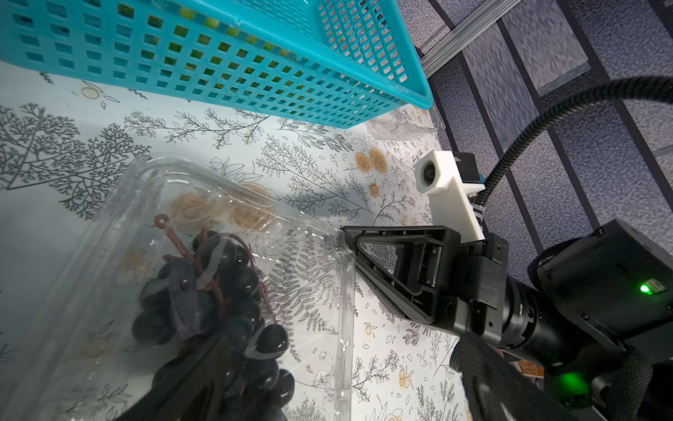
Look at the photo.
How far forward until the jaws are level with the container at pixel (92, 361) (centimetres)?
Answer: 1 centimetre.
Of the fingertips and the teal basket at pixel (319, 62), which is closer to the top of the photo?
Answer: The teal basket at pixel (319, 62) is closer to the top edge than the fingertips.
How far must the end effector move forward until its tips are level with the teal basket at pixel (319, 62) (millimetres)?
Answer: 105 millimetres.
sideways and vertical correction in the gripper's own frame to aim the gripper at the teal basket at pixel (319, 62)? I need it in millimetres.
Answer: Go 13 millimetres left and 98 millimetres up.
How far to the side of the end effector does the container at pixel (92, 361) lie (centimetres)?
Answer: Left 12 centimetres.
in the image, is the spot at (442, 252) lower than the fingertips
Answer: No.
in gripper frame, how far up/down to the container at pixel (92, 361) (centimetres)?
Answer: It's 3 centimetres down in the gripper's frame.
